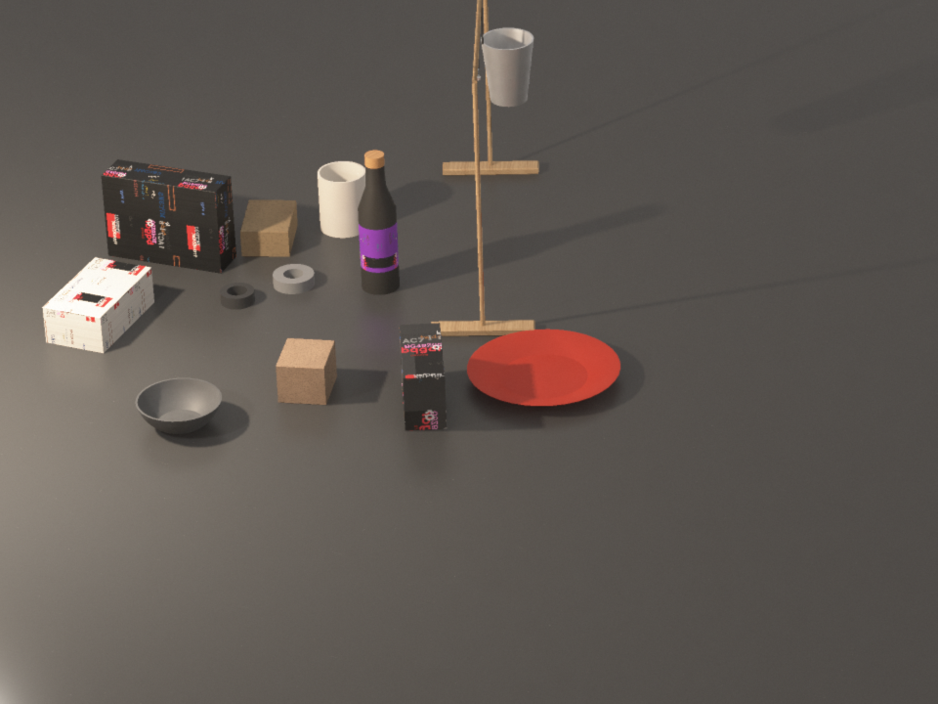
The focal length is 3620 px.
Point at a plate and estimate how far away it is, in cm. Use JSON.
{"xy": [543, 367], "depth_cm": 545.4}
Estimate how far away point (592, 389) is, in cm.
537.2
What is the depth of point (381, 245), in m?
5.63
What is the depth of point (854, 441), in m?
5.25
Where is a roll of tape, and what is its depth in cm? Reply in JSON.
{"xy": [237, 295], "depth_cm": 564.8}
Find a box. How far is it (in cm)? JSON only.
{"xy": [99, 305], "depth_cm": 554.2}
